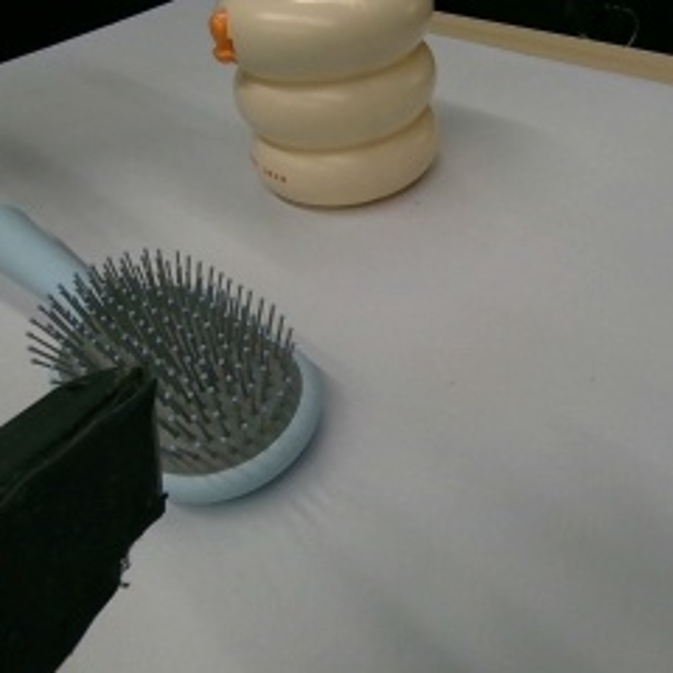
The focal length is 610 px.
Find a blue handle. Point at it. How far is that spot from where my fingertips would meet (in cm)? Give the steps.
Where the fingertips would meet: at (442, 383), depth ≈ 11.2 cm
Blue handle: at (9, 242), depth ≈ 28.1 cm
Forward = object depth - fingertip depth = 28.1 - 11.2 = 16.9 cm
Right of the fingertips ≈ -18.7 cm
Down from the fingertips ≈ -5.3 cm
Total distance = √(forward² + right² + down²) = √(16.9² + (-18.7)² + (-5.3)²) = 25.8 cm
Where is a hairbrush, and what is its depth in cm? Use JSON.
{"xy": [152, 312], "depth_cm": 21.7}
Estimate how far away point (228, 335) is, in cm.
20.9
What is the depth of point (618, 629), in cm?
16.0
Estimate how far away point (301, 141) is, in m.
0.284
